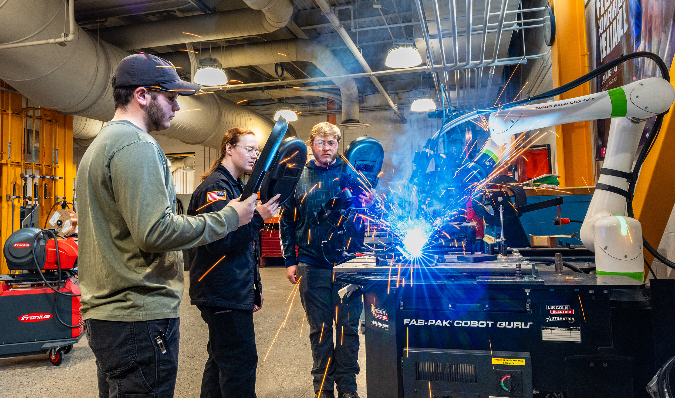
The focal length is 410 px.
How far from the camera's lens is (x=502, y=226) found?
172 cm

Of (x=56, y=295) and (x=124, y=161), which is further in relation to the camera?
(x=56, y=295)

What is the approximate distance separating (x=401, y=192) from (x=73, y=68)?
5.10 meters

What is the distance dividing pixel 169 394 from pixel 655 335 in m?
1.42

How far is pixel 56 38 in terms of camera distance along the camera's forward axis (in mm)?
4410

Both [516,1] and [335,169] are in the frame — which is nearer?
[335,169]

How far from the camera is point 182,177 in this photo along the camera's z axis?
13.3 meters

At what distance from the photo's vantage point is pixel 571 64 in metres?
3.64

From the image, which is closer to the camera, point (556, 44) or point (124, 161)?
point (124, 161)

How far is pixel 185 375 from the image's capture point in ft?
9.43

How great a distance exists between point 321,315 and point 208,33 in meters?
5.12

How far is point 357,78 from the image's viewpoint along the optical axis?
9289 mm

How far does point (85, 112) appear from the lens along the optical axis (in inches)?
228

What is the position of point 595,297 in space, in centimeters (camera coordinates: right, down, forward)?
(78, 30, 125)

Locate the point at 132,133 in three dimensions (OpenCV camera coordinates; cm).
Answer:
(-55, -18, 112)

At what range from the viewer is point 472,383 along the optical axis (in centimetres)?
131

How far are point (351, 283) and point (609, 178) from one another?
3.26ft

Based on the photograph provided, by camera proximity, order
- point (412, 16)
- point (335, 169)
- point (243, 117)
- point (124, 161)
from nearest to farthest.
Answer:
point (124, 161) → point (335, 169) → point (412, 16) → point (243, 117)

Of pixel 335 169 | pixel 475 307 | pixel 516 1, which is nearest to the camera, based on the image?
pixel 475 307

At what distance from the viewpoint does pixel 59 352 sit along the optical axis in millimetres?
3146

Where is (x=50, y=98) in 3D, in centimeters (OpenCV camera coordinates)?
(-348, -123, 503)

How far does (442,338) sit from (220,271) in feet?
3.03

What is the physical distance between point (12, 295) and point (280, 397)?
226 cm
